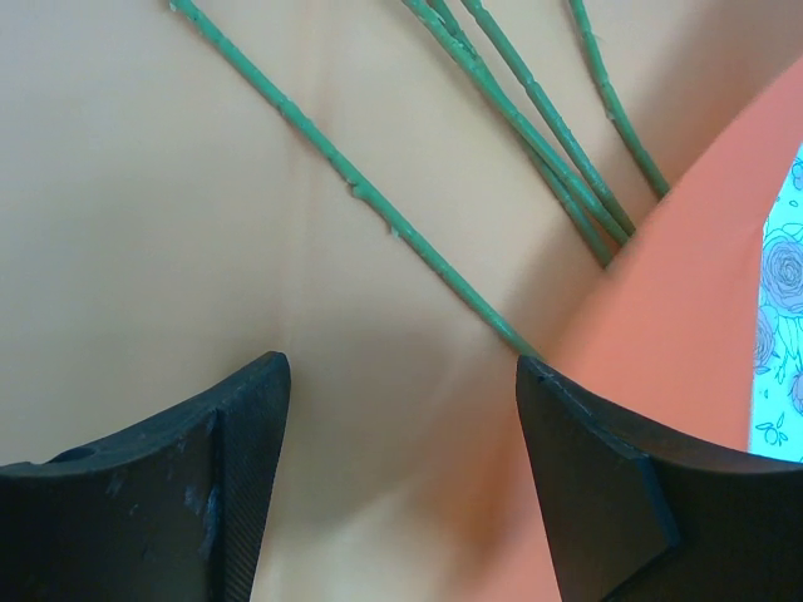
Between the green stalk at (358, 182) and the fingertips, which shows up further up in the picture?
The green stalk at (358, 182)
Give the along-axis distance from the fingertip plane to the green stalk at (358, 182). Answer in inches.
2 inches
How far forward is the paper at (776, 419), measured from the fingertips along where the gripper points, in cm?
2 centimetres
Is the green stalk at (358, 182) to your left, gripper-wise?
Yes
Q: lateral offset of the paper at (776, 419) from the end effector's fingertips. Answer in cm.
Right 17 centimetres
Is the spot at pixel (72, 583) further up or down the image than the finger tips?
Down
